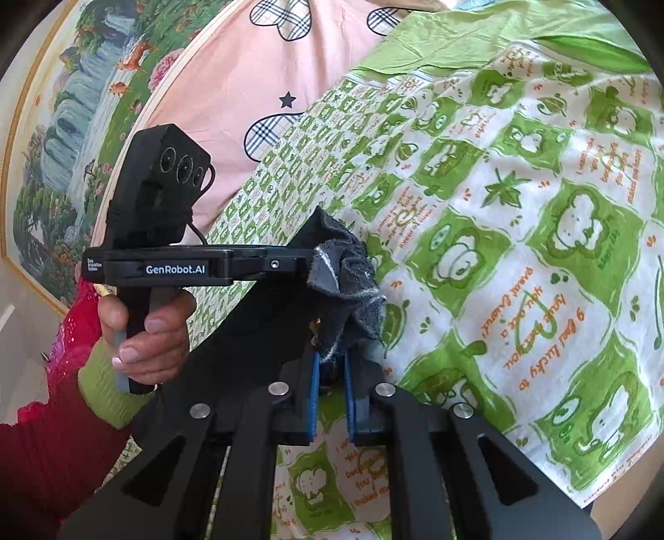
**Does point [530, 230] appear deeper in the image than point [162, 188]?**
no

**How far away does point [245, 252] sit from the point where this was shot? Use a full sentence.**
Along the camera's viewing axis, point [245, 252] is 13.7 cm out.

**Depth to point [336, 83], please. Use a full sentence.**
Measured from the camera, point [336, 83] is 47.4 cm away.

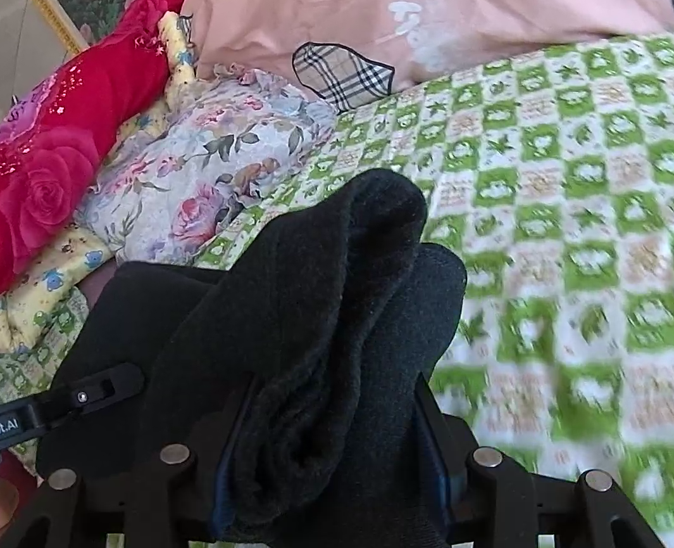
**Does point [198, 258] appear deeper in the image than point [383, 426]?**
yes

**How far away does point [414, 541] sit from the point where this was shot? Use a full sentence.**
Along the camera's viewing axis, point [414, 541] is 9.2 cm out.

**Depth to point [569, 192], please. Use a full sentence.**
Measured from the camera, point [569, 192] is 27.0 cm away.

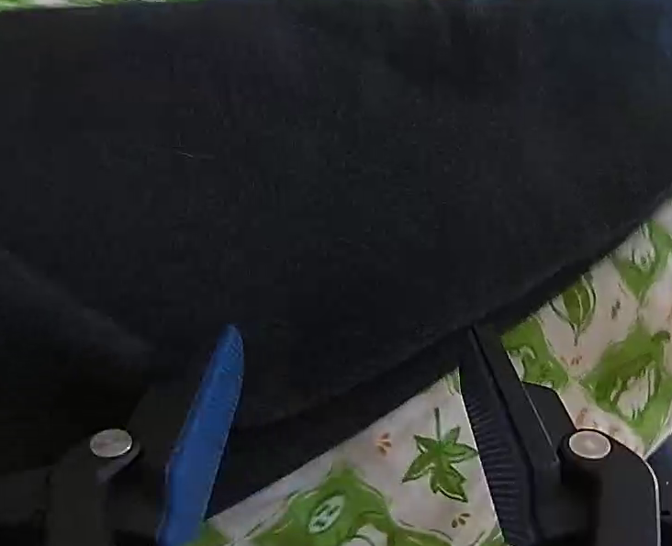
**Does point [514, 306] appear deeper in the image than point [445, 495]?**
yes

**How far away does point [217, 421] sit from the point where this was shot? Use a full sentence.**
Along the camera's viewing axis, point [217, 421] is 9.7 cm out.

**Depth to point [137, 222], please. Use a full sentence.**
Measured from the camera, point [137, 222] is 14.3 cm away.

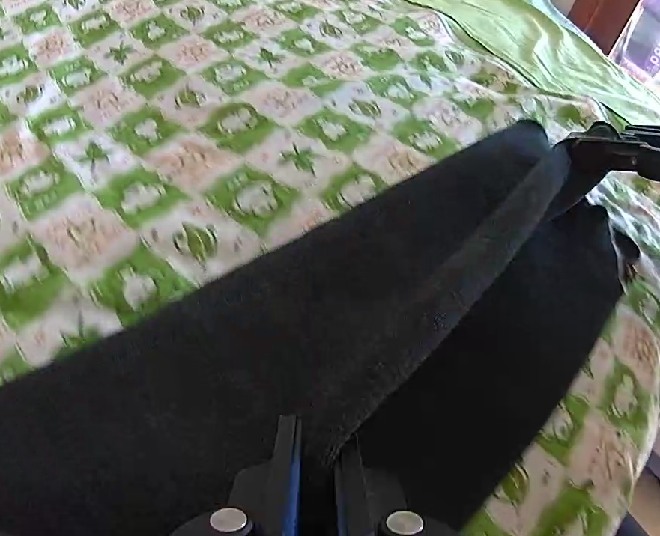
**Does point [467, 525] appear deeper in the image than point [204, 282]?**
no

**How far away does point [237, 346] sit from the point where this was shot? Use a full sentence.**
Along the camera's viewing axis, point [237, 346] is 18.1 cm out.

**Depth to point [142, 364], please. Use a full sentence.**
Measured from the camera, point [142, 364] is 16.9 cm away.

